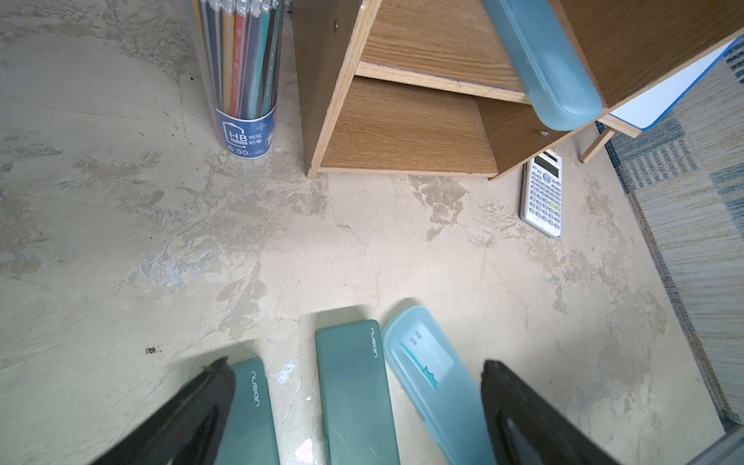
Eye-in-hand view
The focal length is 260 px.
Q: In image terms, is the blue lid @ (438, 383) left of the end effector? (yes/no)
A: no
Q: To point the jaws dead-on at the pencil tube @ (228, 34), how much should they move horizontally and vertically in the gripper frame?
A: left by 90 millimeters, up by 117 millimeters
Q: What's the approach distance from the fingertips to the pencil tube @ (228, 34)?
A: 152 millimeters
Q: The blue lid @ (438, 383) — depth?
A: 293 millimeters
